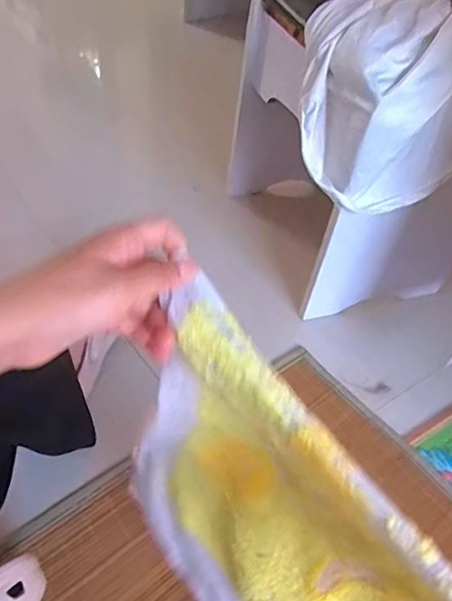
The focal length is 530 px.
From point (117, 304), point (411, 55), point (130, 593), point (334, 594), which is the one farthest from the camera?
point (411, 55)

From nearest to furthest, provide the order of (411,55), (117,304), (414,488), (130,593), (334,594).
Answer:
(117,304) → (334,594) → (130,593) → (411,55) → (414,488)

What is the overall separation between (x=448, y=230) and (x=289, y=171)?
34.4cm

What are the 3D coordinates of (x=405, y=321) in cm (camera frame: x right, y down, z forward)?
(28.0, 3.5, 85.1)

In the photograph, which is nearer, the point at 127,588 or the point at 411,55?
the point at 127,588

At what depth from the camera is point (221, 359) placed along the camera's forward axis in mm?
288

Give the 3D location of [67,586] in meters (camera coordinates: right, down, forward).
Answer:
(-0.172, 0.311, 0.550)

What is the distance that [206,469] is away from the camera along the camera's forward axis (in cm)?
43.4

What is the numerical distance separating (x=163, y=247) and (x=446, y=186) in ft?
1.767

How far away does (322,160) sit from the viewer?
2.323ft

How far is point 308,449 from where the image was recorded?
0.262m

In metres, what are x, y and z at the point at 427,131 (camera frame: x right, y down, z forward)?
(0.234, -0.197, 0.646)

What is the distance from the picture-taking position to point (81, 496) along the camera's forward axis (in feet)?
2.032

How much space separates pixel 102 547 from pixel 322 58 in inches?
24.89

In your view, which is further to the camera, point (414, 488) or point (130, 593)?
point (414, 488)

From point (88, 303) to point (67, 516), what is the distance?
43.9 centimetres

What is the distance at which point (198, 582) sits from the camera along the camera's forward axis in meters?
0.464

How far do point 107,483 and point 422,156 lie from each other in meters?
0.555

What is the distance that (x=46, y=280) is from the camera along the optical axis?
0.852 feet

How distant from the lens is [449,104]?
0.631m

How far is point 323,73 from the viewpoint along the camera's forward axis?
665 millimetres

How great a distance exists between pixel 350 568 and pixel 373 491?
0.189m

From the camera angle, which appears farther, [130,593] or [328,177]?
[328,177]
